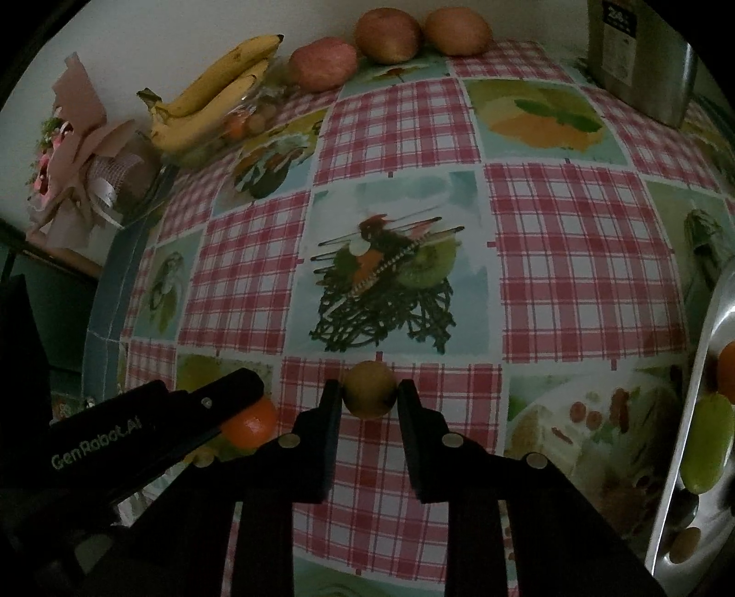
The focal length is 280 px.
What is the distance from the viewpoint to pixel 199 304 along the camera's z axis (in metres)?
0.21

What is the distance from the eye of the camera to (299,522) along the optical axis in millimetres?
132

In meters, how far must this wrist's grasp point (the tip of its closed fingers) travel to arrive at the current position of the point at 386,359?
0.02

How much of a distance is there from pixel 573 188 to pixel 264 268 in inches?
8.51

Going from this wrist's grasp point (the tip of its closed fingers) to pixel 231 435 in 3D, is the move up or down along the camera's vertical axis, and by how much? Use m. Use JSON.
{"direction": "down", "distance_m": 0.029}

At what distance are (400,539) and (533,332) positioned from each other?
0.13 meters

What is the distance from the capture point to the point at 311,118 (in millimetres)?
231

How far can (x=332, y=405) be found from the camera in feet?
0.33

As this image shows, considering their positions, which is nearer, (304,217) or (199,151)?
(304,217)

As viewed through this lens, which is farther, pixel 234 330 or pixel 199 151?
pixel 199 151

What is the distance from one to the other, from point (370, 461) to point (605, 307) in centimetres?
14.6

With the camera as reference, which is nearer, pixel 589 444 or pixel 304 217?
pixel 589 444

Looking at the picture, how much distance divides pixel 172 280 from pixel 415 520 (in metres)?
0.30

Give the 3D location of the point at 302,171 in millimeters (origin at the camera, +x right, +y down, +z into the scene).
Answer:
(-53, -119, 208)

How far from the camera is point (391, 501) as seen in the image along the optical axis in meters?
0.12

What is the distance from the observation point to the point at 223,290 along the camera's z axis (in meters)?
0.20

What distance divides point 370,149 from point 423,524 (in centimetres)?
24.3

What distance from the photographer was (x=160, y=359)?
0.22 metres

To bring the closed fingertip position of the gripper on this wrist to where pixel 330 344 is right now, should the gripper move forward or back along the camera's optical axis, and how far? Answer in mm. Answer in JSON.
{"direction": "forward", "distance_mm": 28}

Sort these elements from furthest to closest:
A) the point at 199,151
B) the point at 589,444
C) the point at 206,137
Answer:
the point at 199,151 > the point at 206,137 > the point at 589,444

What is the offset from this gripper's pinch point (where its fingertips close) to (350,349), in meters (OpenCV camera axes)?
(-0.010, -0.018, 0.023)

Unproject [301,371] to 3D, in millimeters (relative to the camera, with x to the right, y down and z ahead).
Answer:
(-38, 33, 159)

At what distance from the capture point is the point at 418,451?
0.242 feet

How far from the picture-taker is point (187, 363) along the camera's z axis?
0.20 meters

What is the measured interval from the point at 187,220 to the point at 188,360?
170 millimetres

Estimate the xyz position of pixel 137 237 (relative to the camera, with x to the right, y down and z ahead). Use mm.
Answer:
(-377, -129, 337)

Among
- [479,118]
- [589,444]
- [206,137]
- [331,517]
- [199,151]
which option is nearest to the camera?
[589,444]
